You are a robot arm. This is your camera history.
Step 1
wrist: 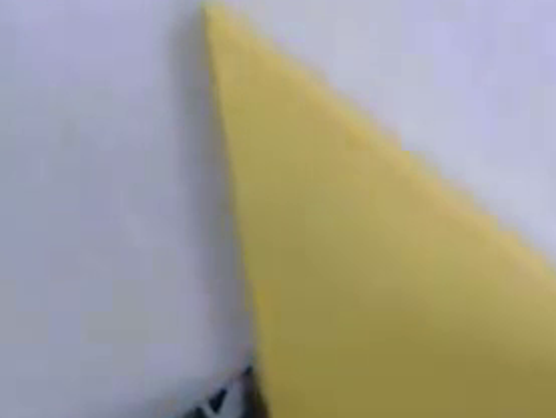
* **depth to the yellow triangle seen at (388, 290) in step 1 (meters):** 0.109
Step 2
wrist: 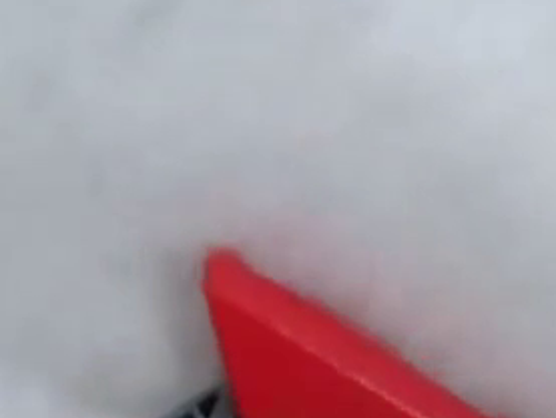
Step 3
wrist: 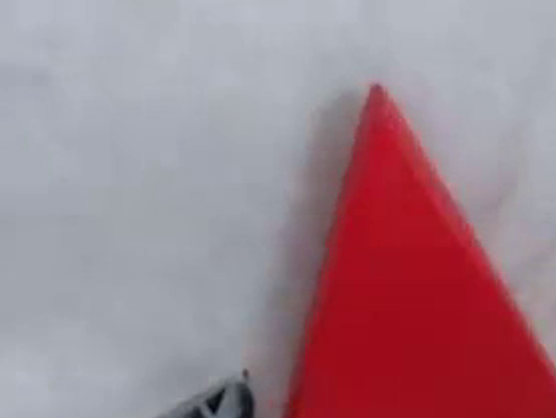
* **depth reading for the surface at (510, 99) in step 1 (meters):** 0.104
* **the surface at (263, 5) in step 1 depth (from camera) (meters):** 0.104
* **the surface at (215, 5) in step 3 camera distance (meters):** 0.109
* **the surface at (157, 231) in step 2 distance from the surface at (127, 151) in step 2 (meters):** 0.010
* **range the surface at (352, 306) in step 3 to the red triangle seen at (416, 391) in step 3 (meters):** 0.014
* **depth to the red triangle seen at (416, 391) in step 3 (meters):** 0.113
